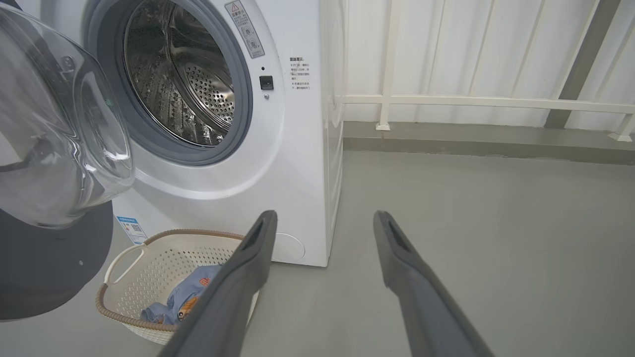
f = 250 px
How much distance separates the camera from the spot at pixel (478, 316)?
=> about 0.492m
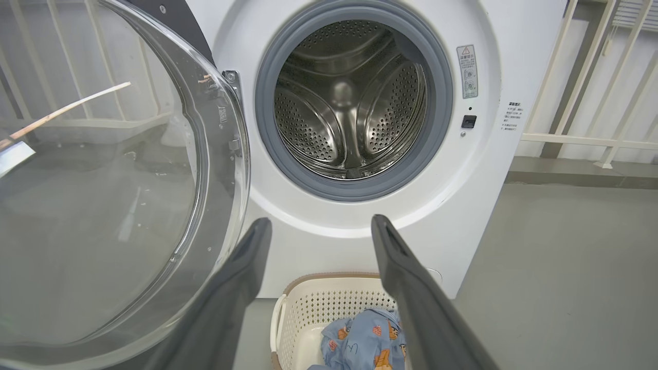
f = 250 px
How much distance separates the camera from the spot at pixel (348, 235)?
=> about 0.516m
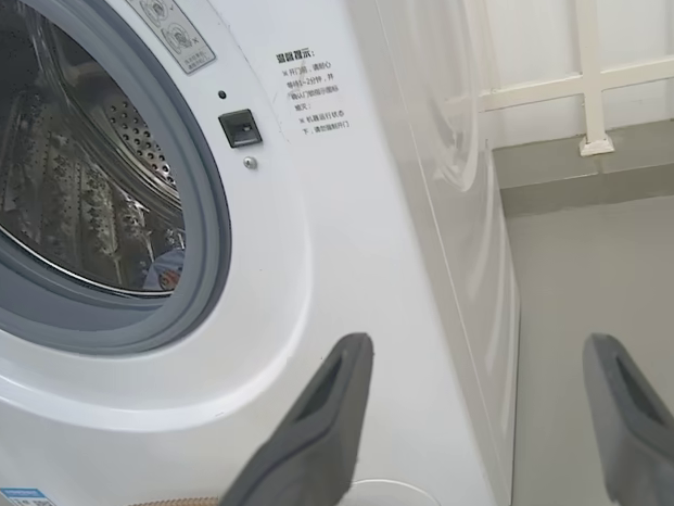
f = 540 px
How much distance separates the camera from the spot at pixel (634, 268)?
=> about 0.768m
